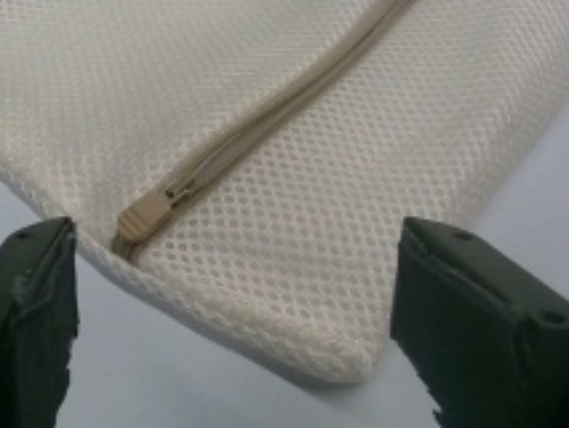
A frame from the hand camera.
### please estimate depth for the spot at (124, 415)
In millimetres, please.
Approx. 147 mm.

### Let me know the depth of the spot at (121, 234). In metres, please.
Approx. 0.164 m.

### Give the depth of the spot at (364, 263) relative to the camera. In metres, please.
Approx. 0.176 m.

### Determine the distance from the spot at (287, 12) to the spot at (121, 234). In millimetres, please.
Approx. 124 mm.

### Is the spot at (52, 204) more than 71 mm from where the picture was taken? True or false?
True.

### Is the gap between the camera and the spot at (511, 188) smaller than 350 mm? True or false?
True.

